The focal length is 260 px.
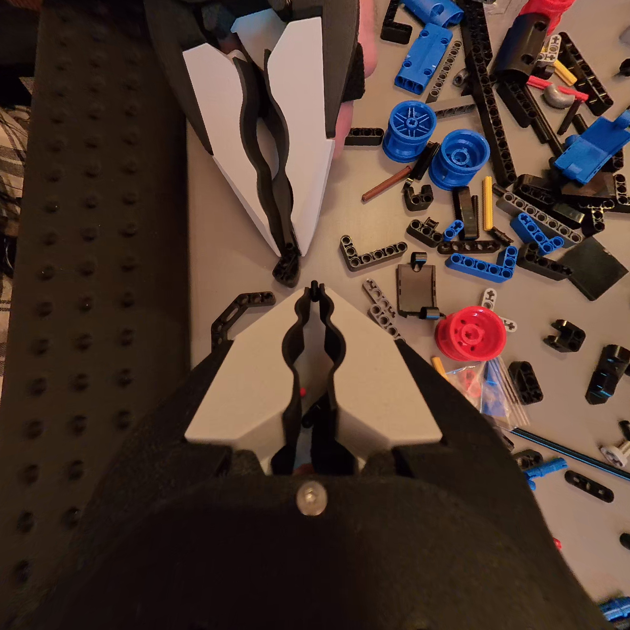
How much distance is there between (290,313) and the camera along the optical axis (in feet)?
0.356

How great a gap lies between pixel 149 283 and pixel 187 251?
0.032 meters

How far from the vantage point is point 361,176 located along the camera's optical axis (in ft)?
0.616

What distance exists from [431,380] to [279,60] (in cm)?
14.2

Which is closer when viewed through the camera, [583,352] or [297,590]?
[297,590]

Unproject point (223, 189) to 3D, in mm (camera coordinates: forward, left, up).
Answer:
(186, 64, 88)

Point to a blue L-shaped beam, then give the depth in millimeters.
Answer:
(484, 264), 167 millimeters

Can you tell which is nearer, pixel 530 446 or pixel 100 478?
pixel 100 478

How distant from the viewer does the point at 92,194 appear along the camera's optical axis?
0.164 meters

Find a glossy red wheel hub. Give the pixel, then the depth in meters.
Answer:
(472,332), 0.155 meters

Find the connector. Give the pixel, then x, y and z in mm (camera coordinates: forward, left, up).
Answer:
[287,267], at (163, 17, 29)

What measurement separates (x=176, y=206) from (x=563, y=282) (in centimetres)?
25.7

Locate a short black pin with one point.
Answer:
(314, 288)

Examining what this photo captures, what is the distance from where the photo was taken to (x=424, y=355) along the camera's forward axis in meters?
0.164

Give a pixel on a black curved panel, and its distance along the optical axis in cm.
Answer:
[415, 289], 16.9 cm

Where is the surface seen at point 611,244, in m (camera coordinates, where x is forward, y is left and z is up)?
(0.176, -0.197, 0.047)

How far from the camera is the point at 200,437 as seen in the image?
64 millimetres

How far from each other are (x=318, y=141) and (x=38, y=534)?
0.232 m

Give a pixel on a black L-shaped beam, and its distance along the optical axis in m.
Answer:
(369, 254), 0.169 m

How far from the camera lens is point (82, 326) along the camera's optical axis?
0.486 feet

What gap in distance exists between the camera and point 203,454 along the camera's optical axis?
0.197 ft

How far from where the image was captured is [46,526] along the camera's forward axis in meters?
0.129

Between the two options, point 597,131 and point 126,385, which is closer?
point 126,385
